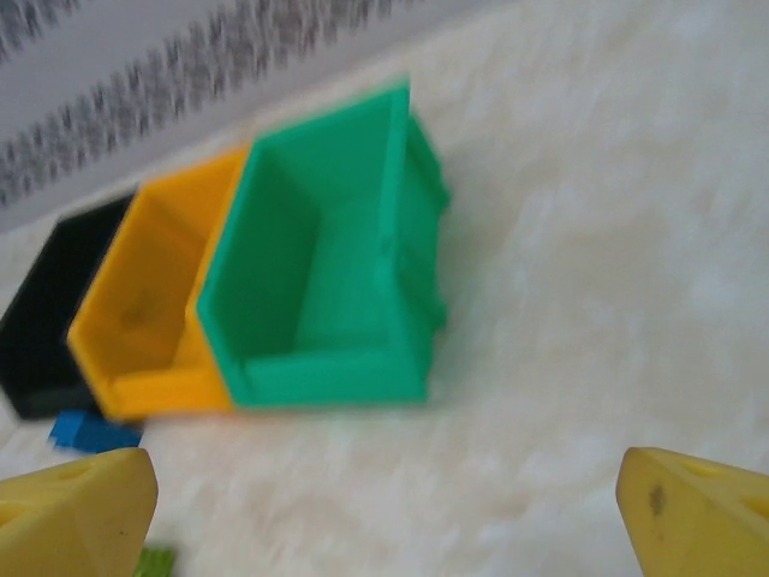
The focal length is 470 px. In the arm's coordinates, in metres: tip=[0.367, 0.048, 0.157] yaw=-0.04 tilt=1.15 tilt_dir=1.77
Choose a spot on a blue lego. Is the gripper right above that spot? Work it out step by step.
Blue lego: at (84, 432)
Where the gripper would land: (546, 559)
Error right in the image ≈ -0.280 m
Error up in the image ≈ 0.088 m
Image right, in the arm's axes = (cos(yaw), sin(yaw)) = (cos(-0.04), sin(-0.04)) = (0.999, -0.040)
Image up, in the arm's axes = (-sin(yaw), cos(yaw)) = (0.040, 0.999)
Move = error right · image right + error up · image up = -0.280 · (0.999, -0.040) + 0.088 · (0.040, 0.999) = (-0.276, 0.099) m
Goal = tip + move = (0.367, 0.048) + (-0.276, 0.099) = (0.091, 0.147) m
Length of the move = √((-0.276)² + 0.099²) = 0.293 m
Lined up (within 0.02 m)? 0.293 ≥ 0.02, so no
